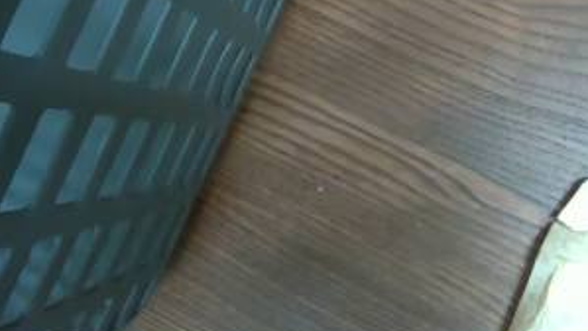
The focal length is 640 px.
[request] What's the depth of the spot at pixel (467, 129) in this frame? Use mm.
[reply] 318 mm
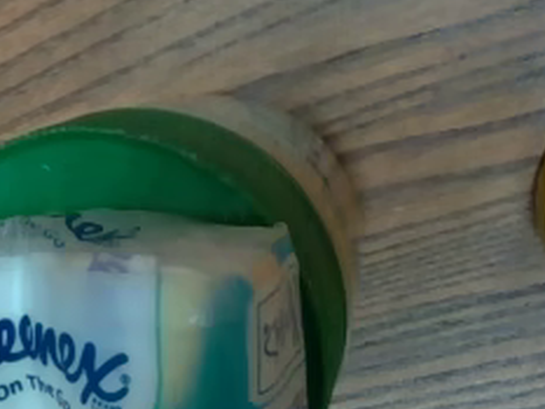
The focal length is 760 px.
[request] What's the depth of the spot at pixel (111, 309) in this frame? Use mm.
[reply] 79 mm
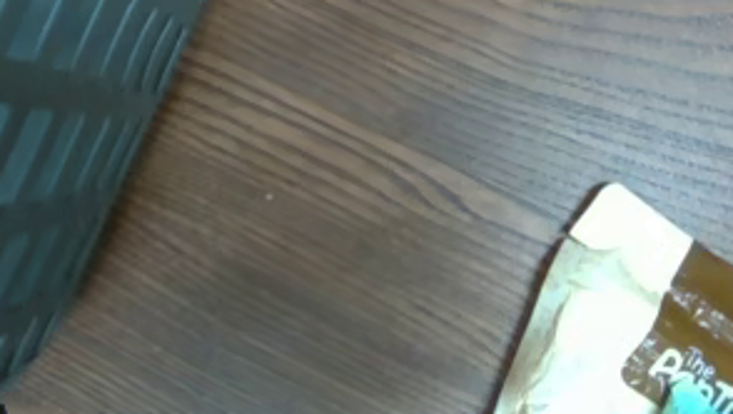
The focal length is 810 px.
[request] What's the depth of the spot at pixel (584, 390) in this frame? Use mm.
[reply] 306 mm
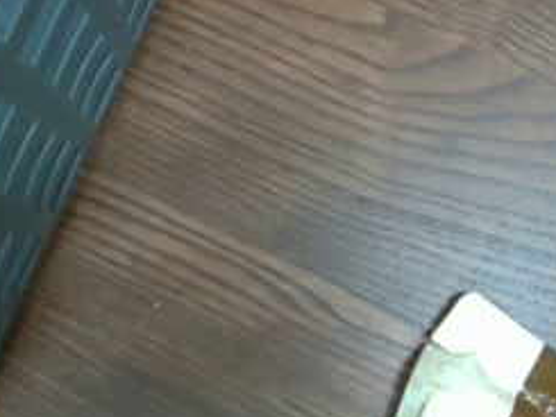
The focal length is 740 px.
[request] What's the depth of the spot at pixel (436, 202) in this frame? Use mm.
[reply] 330 mm
